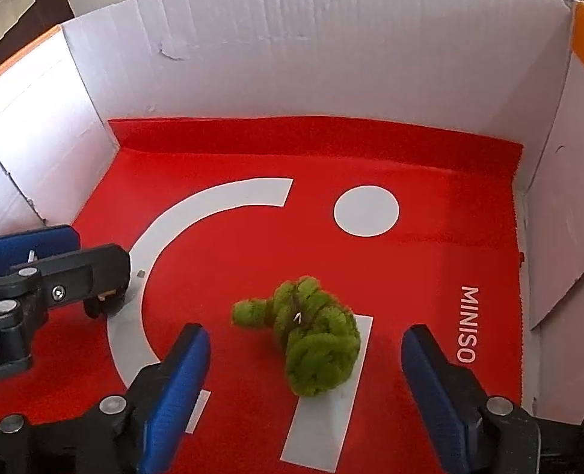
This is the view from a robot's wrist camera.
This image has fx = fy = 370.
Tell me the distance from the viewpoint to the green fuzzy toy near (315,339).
4.7 in
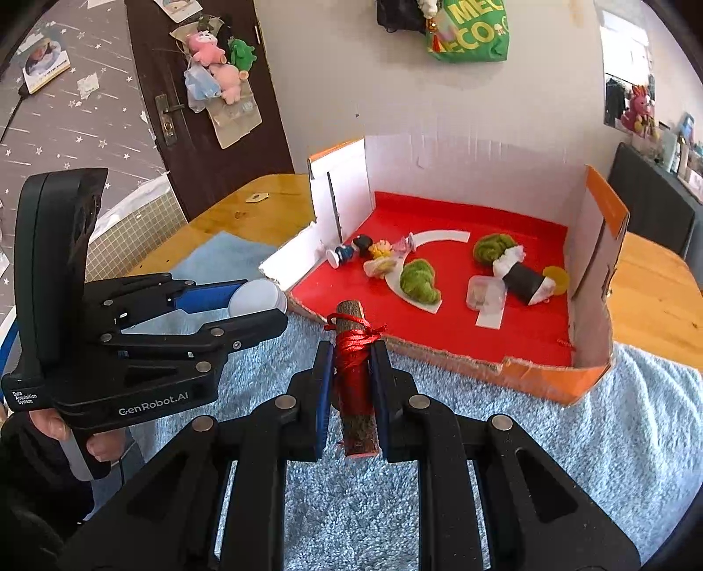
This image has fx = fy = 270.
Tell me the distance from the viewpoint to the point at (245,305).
6.5 in
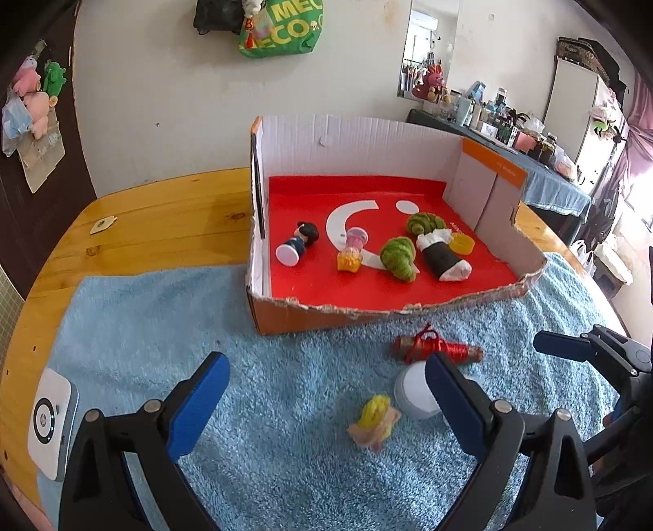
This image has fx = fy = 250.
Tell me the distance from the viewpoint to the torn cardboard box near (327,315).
5.7 in
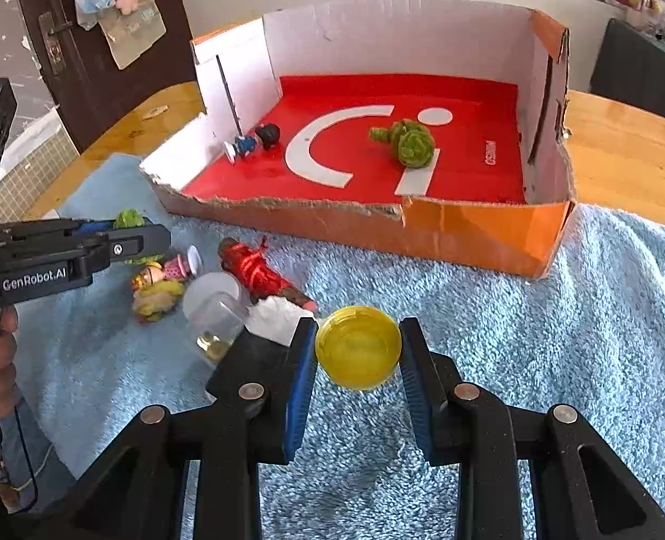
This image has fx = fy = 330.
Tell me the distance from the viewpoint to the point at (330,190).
8.7 in
